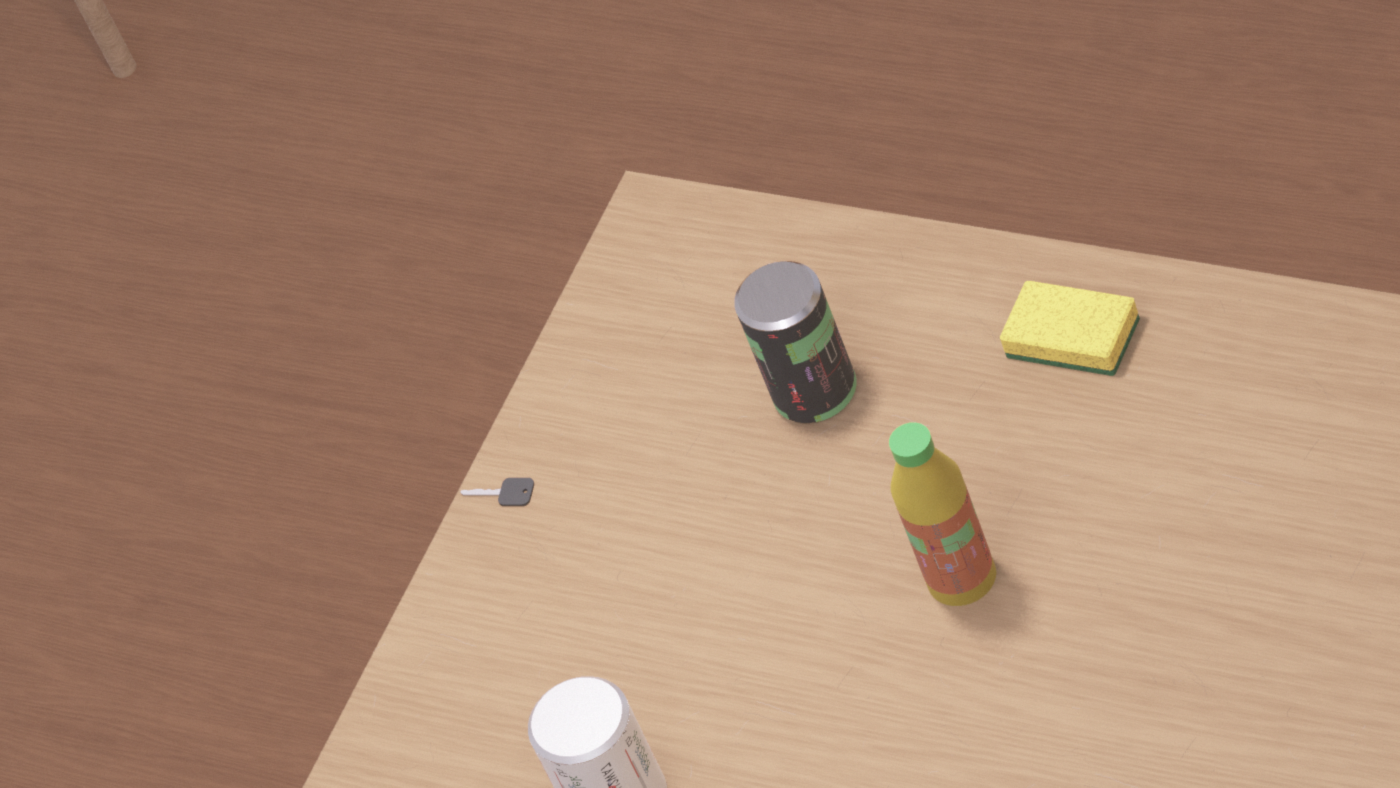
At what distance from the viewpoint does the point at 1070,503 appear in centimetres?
345.0

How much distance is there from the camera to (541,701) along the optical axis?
130.89 inches

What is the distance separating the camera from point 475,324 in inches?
196.61

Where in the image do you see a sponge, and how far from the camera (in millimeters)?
(1070, 328), 3518 millimeters

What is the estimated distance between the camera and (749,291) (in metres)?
3.50

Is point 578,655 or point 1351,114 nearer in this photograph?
point 578,655

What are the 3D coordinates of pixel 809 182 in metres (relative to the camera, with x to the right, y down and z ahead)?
(0.116, -0.224, 4.993)

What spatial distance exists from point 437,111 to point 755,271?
1.75 m

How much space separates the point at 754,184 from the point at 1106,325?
1.53 meters

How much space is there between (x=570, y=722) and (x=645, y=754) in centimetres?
6.4

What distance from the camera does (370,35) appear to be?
17.414 feet

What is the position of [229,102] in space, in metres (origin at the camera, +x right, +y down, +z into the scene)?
(-0.529, -0.328, 5.301)

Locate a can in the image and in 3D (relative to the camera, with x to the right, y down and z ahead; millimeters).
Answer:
[591, 738], at (-76, 241, 3293)

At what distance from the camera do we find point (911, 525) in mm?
3352

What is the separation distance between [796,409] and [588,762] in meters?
0.39

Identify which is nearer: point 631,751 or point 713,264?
point 631,751

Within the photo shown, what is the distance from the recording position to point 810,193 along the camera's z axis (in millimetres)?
4983

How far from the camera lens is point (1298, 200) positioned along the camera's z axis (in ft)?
15.75
